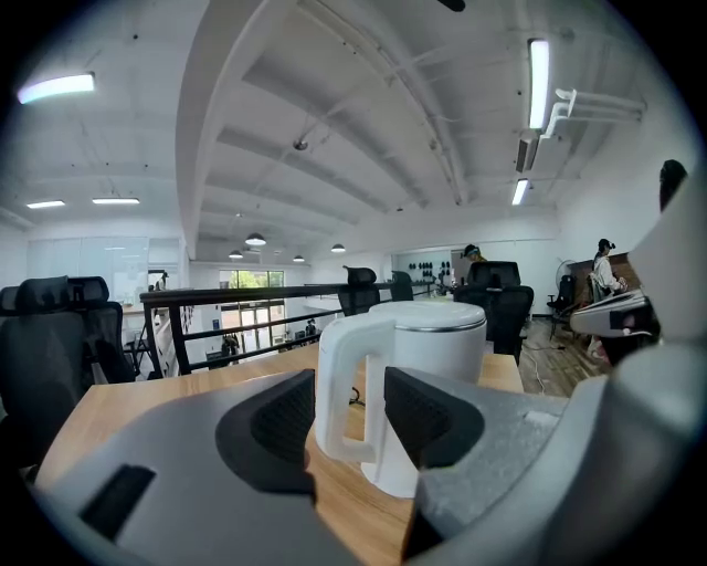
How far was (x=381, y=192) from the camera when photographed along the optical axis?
15.098 feet

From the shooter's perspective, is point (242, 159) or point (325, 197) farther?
point (325, 197)

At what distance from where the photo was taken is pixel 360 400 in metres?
0.39

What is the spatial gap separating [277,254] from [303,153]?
166.44 inches

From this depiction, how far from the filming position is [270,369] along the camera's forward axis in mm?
524

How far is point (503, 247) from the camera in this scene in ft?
11.83

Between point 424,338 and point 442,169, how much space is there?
158.00 inches

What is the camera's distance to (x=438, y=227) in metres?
4.86

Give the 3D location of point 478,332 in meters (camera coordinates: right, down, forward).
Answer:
(0.116, 0.044, 0.129)

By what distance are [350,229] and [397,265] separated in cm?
243.5

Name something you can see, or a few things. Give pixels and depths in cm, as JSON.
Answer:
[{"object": "handle", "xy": [345, 387], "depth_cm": 12.0}]

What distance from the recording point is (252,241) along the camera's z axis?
3.77 meters

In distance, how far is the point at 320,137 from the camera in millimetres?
2394

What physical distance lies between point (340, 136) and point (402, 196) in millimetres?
2969

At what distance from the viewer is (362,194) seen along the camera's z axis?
4.66 metres

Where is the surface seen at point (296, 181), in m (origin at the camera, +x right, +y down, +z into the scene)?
(-1.435, -2.636, 3.804)

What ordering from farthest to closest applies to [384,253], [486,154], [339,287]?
[384,253], [486,154], [339,287]

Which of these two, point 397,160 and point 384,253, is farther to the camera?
point 384,253
